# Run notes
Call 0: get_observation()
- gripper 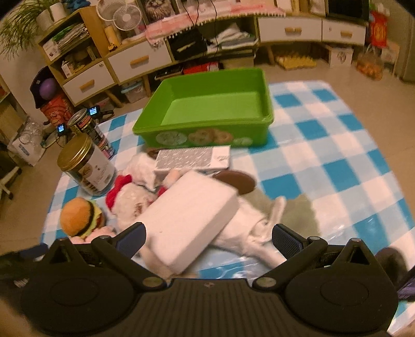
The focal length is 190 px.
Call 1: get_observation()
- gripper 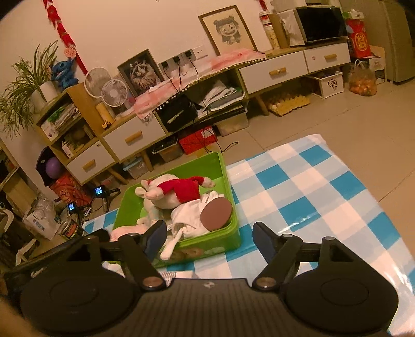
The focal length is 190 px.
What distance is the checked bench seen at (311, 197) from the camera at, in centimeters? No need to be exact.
about 30 cm
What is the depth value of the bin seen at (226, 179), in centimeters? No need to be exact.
about 32 cm
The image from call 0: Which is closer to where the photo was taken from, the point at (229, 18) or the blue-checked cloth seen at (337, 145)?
the blue-checked cloth seen at (337, 145)
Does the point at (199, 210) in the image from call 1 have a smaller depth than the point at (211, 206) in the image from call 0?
no
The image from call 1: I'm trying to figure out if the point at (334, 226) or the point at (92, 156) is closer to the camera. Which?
the point at (334, 226)
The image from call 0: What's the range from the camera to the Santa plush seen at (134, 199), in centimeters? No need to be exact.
about 25 cm
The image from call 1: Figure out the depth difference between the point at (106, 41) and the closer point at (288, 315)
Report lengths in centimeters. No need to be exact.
about 86 cm
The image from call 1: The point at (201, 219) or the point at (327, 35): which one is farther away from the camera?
the point at (327, 35)
